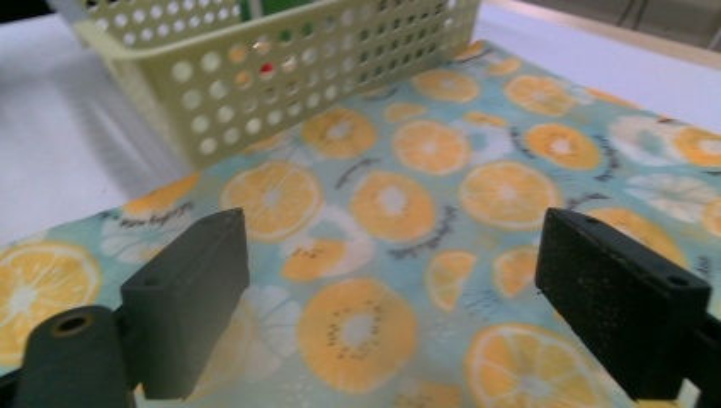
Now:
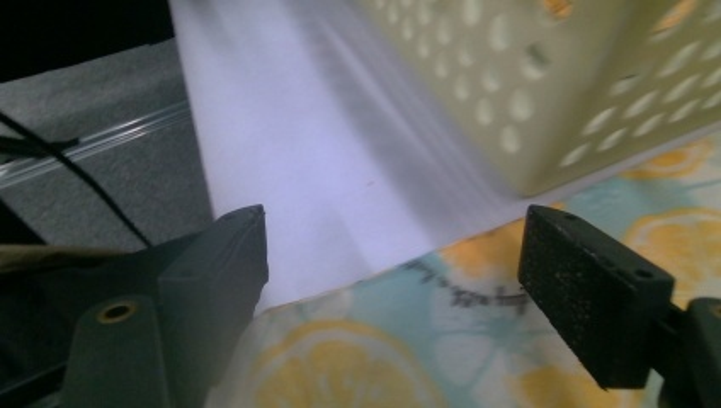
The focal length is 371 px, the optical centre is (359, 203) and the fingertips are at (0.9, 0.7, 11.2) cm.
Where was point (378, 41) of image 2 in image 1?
[130, 108]
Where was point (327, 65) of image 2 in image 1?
[88, 127]
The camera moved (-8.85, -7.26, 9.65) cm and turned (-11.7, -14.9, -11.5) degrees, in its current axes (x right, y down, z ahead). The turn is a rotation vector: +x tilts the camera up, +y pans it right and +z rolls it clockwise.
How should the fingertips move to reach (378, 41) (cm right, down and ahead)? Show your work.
Match in image 1: (130, 108)
Lens distortion: small
With the camera's turn undone = (130, 108) rotated by (11.7, 14.9, 11.5) degrees = (263, 3)
Shift in x = 263 - 378 = -115 px
Pixels from centre = 263 - 359 = -96 px
Depth = (focal length * move right - pixels from centre * move ahead) / shift = (371 * (-8.85) - (-96) * 9.65) / (-115) = (-3283.35 - (-926.4)) / (-115) = -2356.95 / (-115) = 20.5 cm
Right of the camera = (x - centre x) * depth / focal length = (378 - 359) * 20.5 / 371 = 1.0 cm
Down from the camera = (y - centre y) * depth / focal length = (41 - 203) * 20.5 / 371 = -9.0 cm
From the fingertips = (right, down, depth) - fingertips = (1.0, -9.0, 20.5) - (0.9, 0.7, 11.2) = (0.1, -9.7, 9.3) cm
Between the fingers? no
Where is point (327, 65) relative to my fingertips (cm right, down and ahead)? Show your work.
Match in image 1: (88, 127)
Lens distortion: small
With the camera's turn undone = (88, 127) rotated by (11.7, 14.9, 11.5) degrees = (226, 19)
Shift in x = 226 - 327 = -101 px
Pixels from centre = 226 - 359 = -133 px
Depth = (focal length * move right - pixels from centre * move ahead) / shift = (371 * (-8.85) - (-133) * 9.65) / (-101) = (-3283.35 - (-1283.45)) / (-101) = -1999.9 / (-101) = 19.8 cm
Right of the camera = (x - centre x) * depth / focal length = (327 - 359) * 19.8 / 371 = -1.7 cm
Down from the camera = (y - centre y) * depth / focal length = (65 - 203) * 19.8 / 371 = -7.4 cm
From the fingertips = (right, down, depth) - fingertips = (-1.7, -7.4, 19.8) - (0.9, 0.7, 11.2) = (-2.6, -8.1, 8.6) cm
Between the fingers? no
